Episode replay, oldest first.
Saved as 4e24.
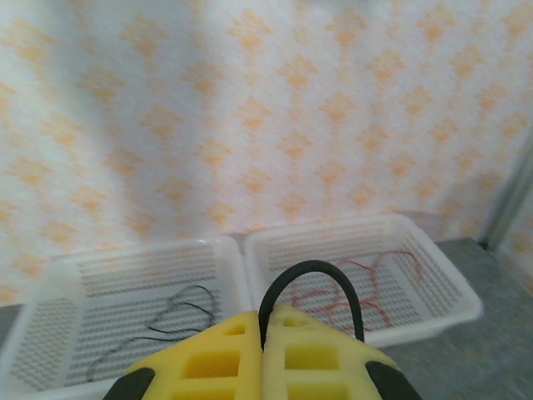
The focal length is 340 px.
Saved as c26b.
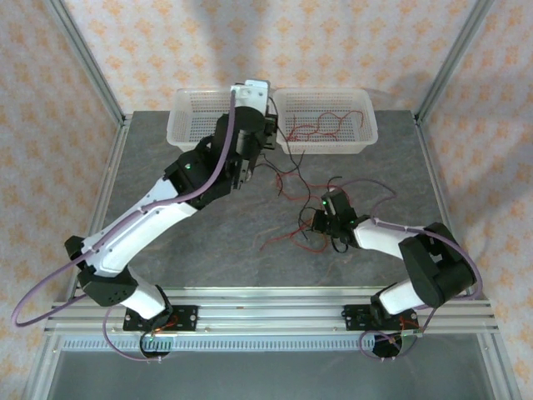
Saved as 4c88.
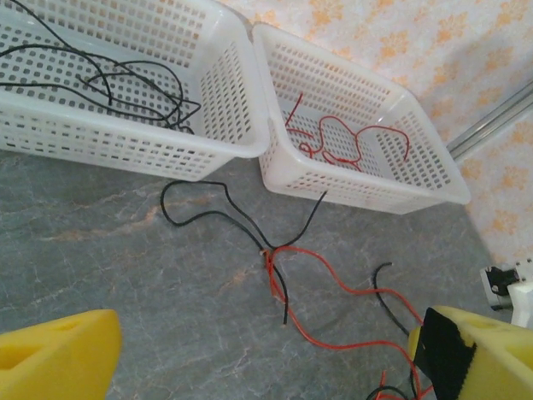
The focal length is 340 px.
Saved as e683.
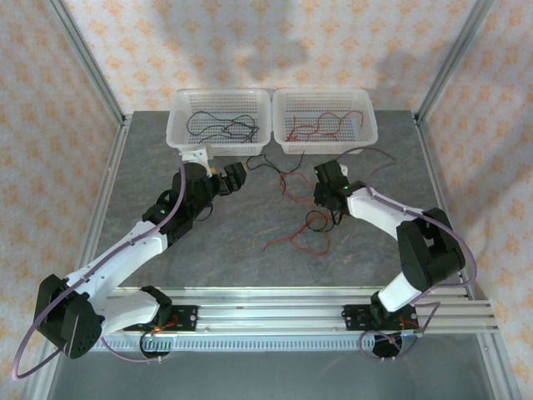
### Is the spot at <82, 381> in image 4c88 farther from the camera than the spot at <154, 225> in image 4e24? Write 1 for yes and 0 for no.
0

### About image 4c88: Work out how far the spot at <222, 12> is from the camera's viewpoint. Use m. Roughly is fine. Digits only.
0.45

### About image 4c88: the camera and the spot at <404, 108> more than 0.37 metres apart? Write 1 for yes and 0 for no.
1

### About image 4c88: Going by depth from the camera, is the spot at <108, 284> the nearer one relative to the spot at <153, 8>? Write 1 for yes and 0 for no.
1

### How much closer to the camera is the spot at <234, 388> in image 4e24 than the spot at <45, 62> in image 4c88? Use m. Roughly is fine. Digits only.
0.32

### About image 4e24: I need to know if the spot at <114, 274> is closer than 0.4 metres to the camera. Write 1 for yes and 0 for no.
0

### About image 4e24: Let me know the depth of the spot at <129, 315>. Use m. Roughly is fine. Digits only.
0.62

